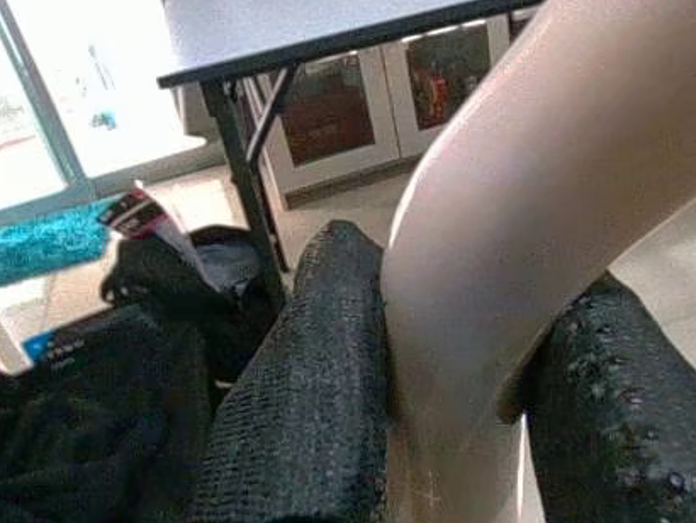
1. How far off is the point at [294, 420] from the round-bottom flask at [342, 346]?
The camera can't see the round-bottom flask from here.
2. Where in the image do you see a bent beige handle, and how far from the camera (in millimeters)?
[608, 129], 59 mm
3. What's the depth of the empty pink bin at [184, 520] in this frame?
I don't see an empty pink bin.
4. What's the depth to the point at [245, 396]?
65 mm
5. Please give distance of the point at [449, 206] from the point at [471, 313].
12 mm
